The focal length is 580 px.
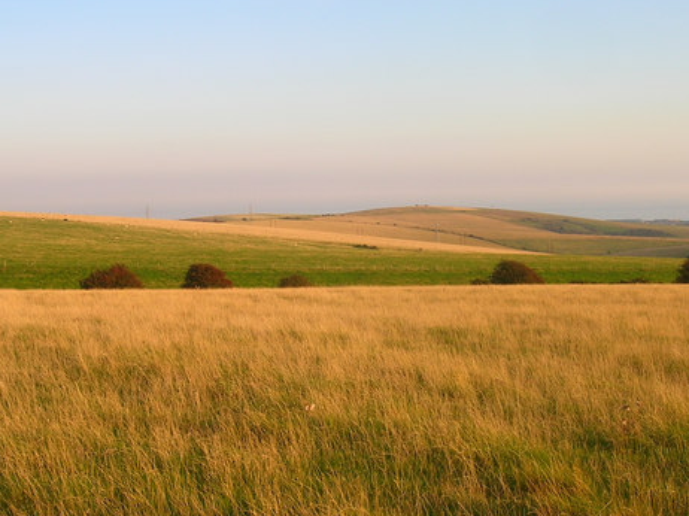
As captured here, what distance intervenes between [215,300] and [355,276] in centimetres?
2915

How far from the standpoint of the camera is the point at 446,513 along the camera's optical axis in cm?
338

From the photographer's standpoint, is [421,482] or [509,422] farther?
[509,422]

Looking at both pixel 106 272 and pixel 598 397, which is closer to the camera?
pixel 598 397

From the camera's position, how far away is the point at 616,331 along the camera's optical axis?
1116 centimetres

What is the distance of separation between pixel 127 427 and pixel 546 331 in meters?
8.46

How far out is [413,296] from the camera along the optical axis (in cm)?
2237

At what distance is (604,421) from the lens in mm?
5148

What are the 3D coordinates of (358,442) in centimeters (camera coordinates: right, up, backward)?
(11, -147, -458)

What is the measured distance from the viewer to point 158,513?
133 inches

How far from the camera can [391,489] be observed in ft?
12.3

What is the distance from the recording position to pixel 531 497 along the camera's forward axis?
3.54 meters

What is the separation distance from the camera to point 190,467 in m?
4.12

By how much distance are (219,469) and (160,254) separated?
179 feet

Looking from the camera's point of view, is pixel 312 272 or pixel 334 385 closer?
pixel 334 385

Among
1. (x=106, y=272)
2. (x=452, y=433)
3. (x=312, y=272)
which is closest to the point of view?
(x=452, y=433)

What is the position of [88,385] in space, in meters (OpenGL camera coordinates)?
(-2.93, -1.47, -6.57)

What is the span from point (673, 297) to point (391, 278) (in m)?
27.8

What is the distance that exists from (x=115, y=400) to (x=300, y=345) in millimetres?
3794

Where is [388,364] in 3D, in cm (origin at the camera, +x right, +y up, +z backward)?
(58, -143, -771)

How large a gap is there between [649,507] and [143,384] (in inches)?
211

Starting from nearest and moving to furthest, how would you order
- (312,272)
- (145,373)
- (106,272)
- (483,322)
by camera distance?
(145,373) → (483,322) → (106,272) → (312,272)

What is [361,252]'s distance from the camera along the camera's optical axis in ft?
219
